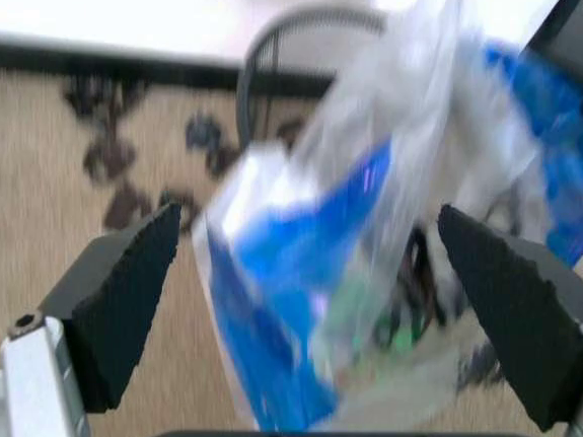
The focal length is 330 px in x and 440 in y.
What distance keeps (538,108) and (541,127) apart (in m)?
0.012

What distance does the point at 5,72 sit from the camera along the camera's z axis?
494mm

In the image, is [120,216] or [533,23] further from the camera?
[533,23]

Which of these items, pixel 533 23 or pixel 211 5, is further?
pixel 533 23

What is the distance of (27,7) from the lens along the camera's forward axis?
0.448 meters

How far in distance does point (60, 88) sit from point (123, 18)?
0.456ft

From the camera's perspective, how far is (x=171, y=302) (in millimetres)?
434

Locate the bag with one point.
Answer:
[303,305]

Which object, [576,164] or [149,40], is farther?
[149,40]

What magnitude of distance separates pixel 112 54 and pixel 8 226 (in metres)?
0.243

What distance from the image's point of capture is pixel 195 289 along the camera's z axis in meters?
0.451

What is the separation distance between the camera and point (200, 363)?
0.413 m

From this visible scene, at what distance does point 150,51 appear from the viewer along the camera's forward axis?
1.718 feet

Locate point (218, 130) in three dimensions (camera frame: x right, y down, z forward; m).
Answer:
(-0.126, -0.114, 0.565)

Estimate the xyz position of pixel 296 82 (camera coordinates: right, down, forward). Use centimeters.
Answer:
(1.0, -19.1, 61.8)

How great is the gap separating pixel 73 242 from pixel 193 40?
293 mm

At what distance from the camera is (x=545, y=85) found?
28.8 cm

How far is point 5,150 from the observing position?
0.449 meters
